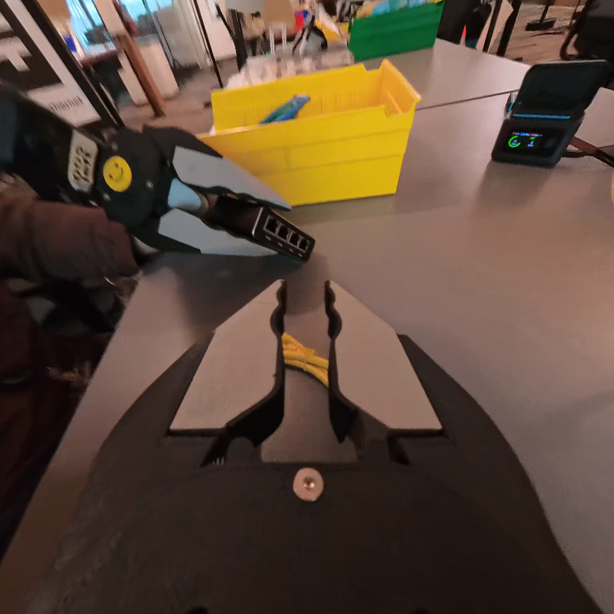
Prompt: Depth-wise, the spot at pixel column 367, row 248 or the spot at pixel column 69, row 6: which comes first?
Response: The closer one is the spot at pixel column 367, row 248.

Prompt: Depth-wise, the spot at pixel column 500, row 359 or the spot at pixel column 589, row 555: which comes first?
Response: The closer one is the spot at pixel column 589, row 555.

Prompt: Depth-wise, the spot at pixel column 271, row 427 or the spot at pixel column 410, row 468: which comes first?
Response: The closer one is the spot at pixel column 410, row 468.

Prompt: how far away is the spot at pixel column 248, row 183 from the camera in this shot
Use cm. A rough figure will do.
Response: About 20 centimetres from the camera.

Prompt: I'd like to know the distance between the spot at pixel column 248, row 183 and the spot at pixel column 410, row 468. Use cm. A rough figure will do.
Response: Around 21 centimetres, point to point.

